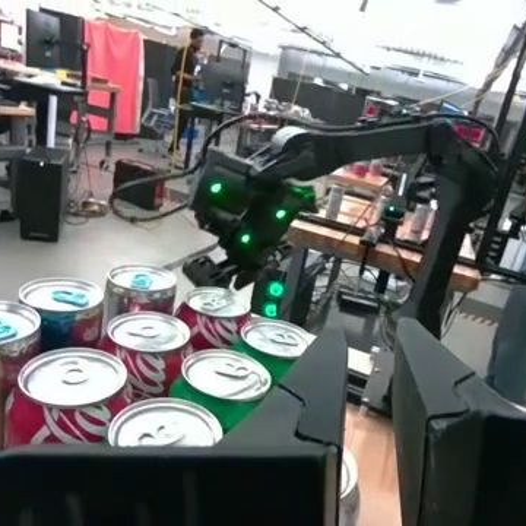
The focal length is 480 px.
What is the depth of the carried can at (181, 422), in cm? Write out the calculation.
True size ≈ 5.1 cm
Edges: (113, 422), (218, 422)
Apparent size = 218 - 113 = 105 px
Depth = focal length * true size / apparent size = 480 * 5.1 / 105 = 23.3 cm
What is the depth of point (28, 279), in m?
2.75
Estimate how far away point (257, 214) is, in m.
0.57
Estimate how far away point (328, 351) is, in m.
0.09
